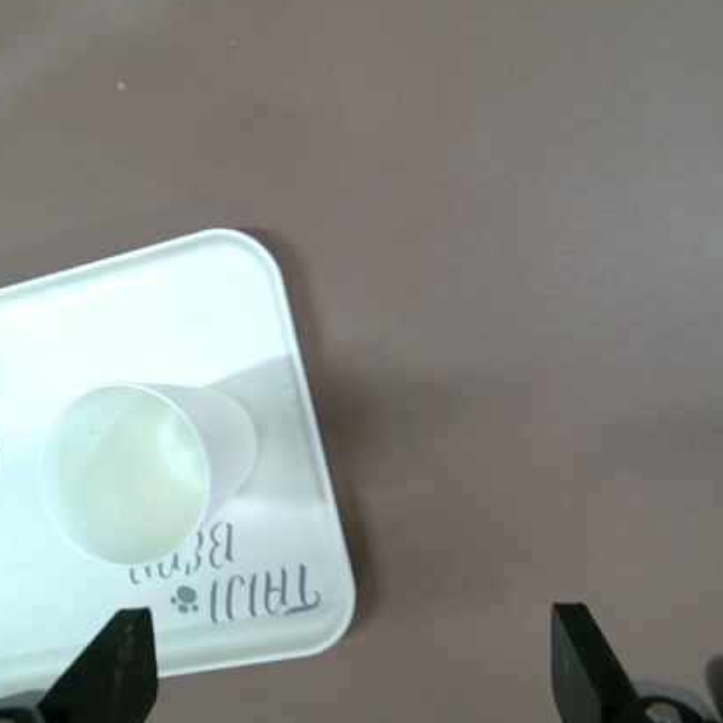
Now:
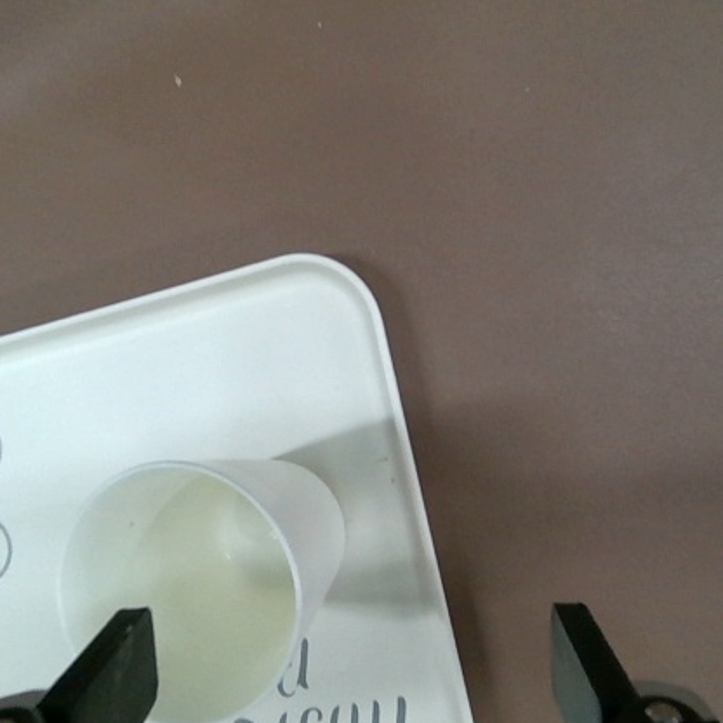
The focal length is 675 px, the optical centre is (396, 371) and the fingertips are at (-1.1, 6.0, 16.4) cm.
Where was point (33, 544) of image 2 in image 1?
[15, 458]
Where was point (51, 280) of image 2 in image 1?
[22, 248]
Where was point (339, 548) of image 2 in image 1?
[252, 453]
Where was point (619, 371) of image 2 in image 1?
[462, 318]
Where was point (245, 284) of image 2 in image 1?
[176, 252]
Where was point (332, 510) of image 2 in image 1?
[246, 425]
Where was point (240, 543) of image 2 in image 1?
[174, 447]
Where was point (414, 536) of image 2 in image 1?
[309, 444]
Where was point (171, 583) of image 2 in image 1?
[122, 475]
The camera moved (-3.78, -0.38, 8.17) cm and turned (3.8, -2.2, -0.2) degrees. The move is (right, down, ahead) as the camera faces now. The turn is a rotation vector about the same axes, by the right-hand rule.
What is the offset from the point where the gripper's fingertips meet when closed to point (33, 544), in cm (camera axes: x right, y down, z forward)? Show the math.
In image 1: (15, 458)
Lens distortion: small
With the camera's turn undone = (15, 458) rotated by (-3.8, 2.2, 0.2) degrees = (44, 500)
Disparity in y = 500 − 544 = -44 px
Pixels from centre = 500 − 371 = 129 px
Depth = (focal length × move down − pixels from centre × move ahead) ÷ disparity = (675 × (-0.38) − 129 × 8.17) ÷ (-44) = (-256.5 − 1053.93) ÷ (-44) = -1310.43 ÷ (-44) = 29.8 cm
Right of the camera ≈ -16.2 cm
Down from the camera ≈ 7.8 cm
From the fingertips = (right, down, depth) − fingertips = (-16.2, 7.8, 29.8) − (-1.1, 6.0, 16.4) = (-15.1, 1.8, 13.4) cm
Between the fingers? no
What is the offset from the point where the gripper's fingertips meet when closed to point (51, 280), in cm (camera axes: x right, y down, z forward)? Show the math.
In image 1: (22, 248)
Lens distortion: small, but there's too little parallax to triangulate reliably
Depth by eye ≈ 29.5 cm
Right of the camera = (x − centre x) × depth ÷ focal length = (51 − 396) × 29.5 ÷ 675 = -15.1 cm
Down from the camera = (y − centre y) × depth ÷ focal length = (280 − 371) × 29.5 ÷ 675 = -4.0 cm
From the fingertips = (right, down, depth) − fingertips = (-15.1, -4.0, 29.5) − (-1.1, 6.0, 16.4) = (-14.0, -10.0, 13.1) cm
Between the fingers? no
